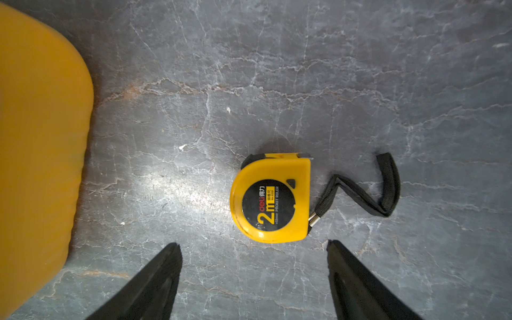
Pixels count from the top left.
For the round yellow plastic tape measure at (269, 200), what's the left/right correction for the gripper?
Right 1.0 cm

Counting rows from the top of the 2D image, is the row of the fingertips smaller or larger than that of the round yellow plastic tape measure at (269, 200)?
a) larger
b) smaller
a)

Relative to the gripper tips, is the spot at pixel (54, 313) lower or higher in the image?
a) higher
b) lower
b)

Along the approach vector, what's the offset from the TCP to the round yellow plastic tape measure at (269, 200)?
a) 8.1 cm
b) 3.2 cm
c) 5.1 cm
b)

